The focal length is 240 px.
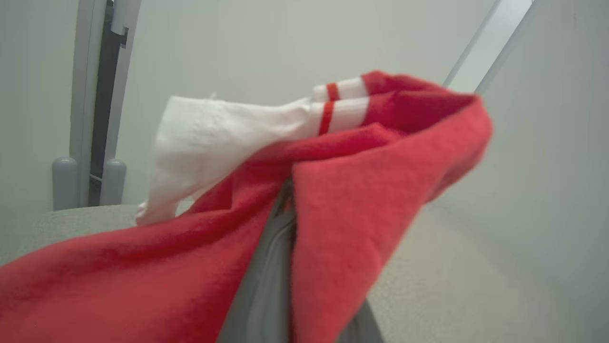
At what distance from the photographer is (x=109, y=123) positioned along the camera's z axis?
0.436m

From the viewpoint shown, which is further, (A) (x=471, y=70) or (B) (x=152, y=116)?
(A) (x=471, y=70)

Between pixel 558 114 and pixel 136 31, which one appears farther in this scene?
pixel 558 114

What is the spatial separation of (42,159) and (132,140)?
15.0 centimetres

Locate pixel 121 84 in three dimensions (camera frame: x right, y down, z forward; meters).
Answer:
(-0.326, -0.155, 0.411)

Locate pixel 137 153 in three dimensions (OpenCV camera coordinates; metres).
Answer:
(-0.356, -0.035, 0.498)

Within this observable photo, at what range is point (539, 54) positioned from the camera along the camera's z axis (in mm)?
701

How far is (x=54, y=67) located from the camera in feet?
1.131

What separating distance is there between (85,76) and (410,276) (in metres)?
0.613

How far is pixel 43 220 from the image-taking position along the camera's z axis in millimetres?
226

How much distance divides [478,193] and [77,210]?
96.8cm

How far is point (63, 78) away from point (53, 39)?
59mm

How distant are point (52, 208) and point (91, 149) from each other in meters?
0.161

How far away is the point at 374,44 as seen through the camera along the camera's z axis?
26.41 inches

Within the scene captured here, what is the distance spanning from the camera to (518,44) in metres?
0.759

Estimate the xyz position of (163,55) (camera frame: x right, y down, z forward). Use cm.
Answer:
(-25.4, -21.0, 42.1)

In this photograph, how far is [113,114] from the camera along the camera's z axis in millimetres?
431

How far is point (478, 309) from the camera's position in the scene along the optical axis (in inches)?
13.58

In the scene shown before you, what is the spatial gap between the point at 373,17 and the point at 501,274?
69.0 cm

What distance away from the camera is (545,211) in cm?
65.0

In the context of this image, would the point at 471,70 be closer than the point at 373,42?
No

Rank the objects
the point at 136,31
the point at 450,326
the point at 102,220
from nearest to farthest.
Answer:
the point at 102,220 → the point at 450,326 → the point at 136,31

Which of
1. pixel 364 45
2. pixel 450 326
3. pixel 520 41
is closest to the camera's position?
pixel 450 326
